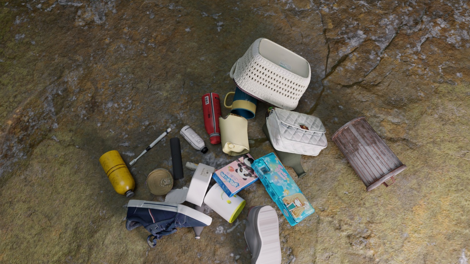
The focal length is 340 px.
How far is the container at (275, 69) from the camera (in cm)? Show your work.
Edge pixels: (238, 59), (303, 93)
Actual size parallel to the image plane ≈ 24.0 cm
Size in the image = sqrt((303 - 238)^2 + (93 - 59)^2) = 73 px
Depth = focal length * actual size / size in the image = 340 * 24.0 / 73 = 111.8 cm
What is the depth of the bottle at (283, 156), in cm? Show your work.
Edge pixels: (265, 123), (305, 174)
Actual size parallel to the image plane ≈ 21.2 cm
Size in the image = sqrt((305 - 265)^2 + (174 - 123)^2) = 65 px
Depth = focal length * actual size / size in the image = 340 * 21.2 / 65 = 110.9 cm
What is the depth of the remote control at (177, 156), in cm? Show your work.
Edge pixels: (174, 137), (178, 179)
Actual size parallel to the image plane ≈ 14.5 cm
Size in the image = sqrt((178 - 174)^2 + (179 - 137)^2) = 42 px
Depth = focal length * actual size / size in the image = 340 * 14.5 / 42 = 117.4 cm
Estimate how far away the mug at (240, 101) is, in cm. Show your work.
Edge pixels: (224, 97), (255, 116)
Actual size parallel to the image plane ≈ 12.4 cm
Size in the image = sqrt((255 - 224)^2 + (116 - 97)^2) = 36 px
Depth = focal length * actual size / size in the image = 340 * 12.4 / 36 = 117.1 cm
